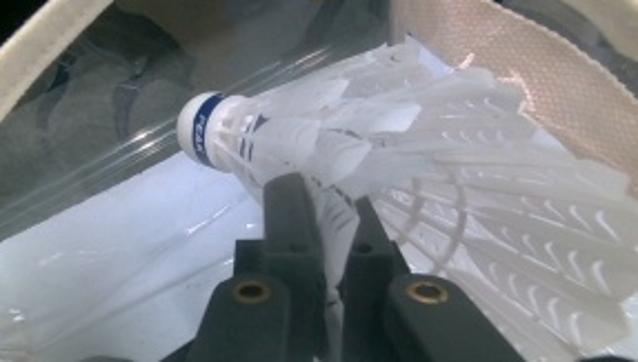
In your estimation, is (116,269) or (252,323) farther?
(116,269)

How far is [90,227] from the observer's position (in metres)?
0.308

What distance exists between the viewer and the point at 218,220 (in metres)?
0.309

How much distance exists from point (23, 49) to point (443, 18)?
0.130 metres

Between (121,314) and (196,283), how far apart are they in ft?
0.155

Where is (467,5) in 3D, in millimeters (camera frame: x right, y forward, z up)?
(47, 159, 56)

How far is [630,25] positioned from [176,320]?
247mm

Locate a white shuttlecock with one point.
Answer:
[419,154]

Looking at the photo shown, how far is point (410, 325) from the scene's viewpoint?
6.5 centimetres

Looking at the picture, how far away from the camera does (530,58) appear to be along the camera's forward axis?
0.492 ft

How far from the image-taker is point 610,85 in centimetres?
13.9

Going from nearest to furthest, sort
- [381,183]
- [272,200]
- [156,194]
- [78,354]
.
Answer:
[272,200] → [381,183] → [78,354] → [156,194]

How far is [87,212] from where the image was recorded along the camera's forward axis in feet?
1.038

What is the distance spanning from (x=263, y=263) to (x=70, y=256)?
10.38 inches

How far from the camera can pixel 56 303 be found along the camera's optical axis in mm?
276

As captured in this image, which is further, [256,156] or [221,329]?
[256,156]

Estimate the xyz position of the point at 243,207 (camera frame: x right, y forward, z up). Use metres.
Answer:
(-0.050, 0.315, -0.018)

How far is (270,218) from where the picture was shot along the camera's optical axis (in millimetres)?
92
